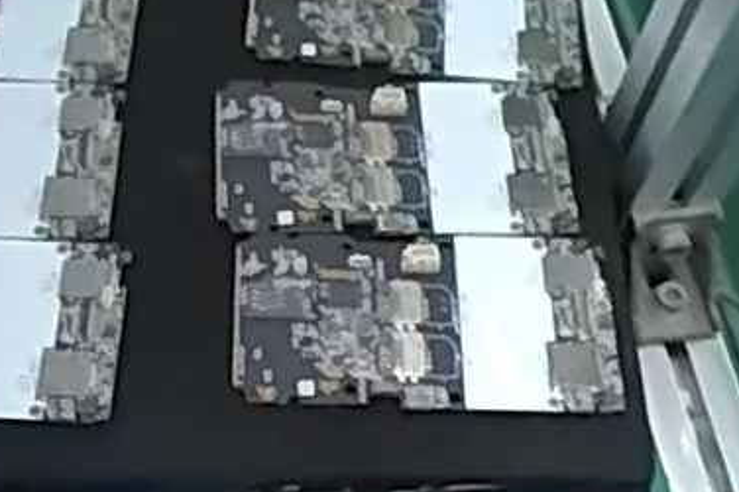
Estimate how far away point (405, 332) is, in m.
0.40
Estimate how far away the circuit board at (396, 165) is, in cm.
43.1
